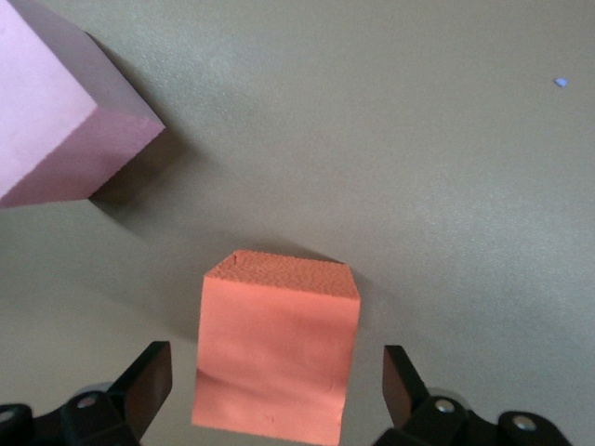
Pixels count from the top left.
What's the distance from my viewpoint to the orange block near x=273, y=358?
about 0.136 m

Operator here: in the gripper camera, should I jog up or down to aim at the orange block near x=273, y=358?
up

